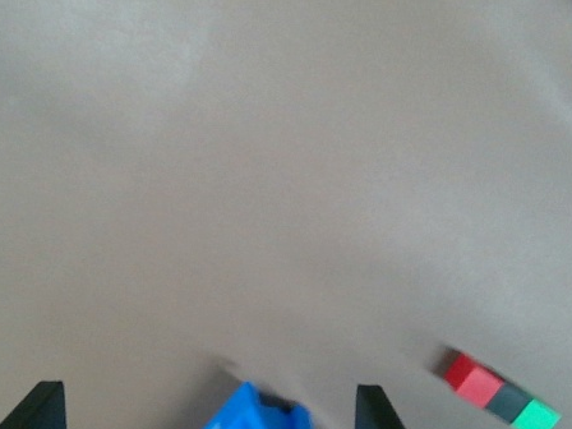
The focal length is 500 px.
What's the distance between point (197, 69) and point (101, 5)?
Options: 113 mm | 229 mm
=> 113 mm
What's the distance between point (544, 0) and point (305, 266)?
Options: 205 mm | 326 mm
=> 326 mm
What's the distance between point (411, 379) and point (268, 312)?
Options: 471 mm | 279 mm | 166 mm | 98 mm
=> 166 mm
